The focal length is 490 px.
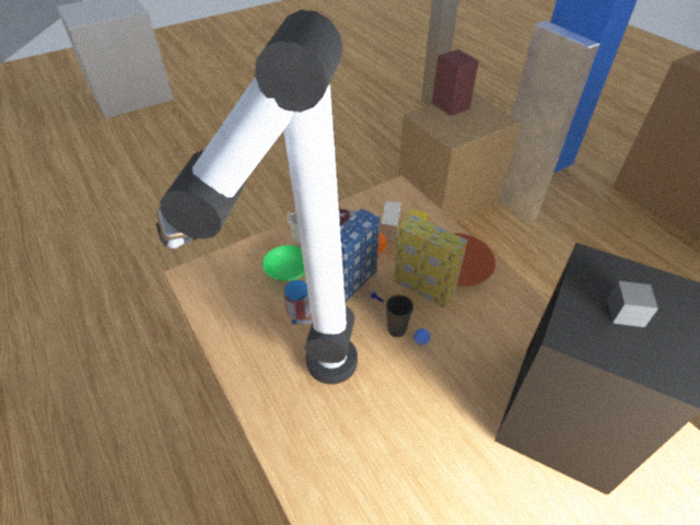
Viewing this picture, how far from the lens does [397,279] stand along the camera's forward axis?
1437 mm

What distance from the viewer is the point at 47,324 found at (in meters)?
2.423

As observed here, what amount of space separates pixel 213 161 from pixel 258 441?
0.679m

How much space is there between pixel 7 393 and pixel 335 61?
7.427 feet

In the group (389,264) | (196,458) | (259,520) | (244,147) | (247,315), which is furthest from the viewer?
(196,458)

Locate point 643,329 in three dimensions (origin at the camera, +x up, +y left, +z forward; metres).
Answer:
(-0.117, -0.512, 0.860)

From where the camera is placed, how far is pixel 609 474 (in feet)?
3.234

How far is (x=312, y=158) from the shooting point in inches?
30.31

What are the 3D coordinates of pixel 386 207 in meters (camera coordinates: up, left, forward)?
(0.177, -0.117, 1.578)

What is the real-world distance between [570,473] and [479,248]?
0.688m

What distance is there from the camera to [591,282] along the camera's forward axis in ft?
3.068

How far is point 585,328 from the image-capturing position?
863mm

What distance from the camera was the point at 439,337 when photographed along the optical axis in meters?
1.317

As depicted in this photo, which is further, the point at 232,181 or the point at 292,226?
the point at 292,226

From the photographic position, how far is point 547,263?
8.819ft

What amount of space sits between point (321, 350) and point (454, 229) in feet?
2.287

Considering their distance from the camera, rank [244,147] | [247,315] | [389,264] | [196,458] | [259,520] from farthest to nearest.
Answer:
1. [196,458]
2. [259,520]
3. [389,264]
4. [247,315]
5. [244,147]

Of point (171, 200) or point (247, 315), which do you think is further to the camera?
point (247, 315)

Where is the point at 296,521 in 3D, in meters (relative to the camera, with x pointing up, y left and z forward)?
(-0.529, 0.109, 1.009)

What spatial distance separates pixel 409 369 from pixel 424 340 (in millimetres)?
84

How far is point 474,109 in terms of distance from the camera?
2.724 meters

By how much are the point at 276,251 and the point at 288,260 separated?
0.047m
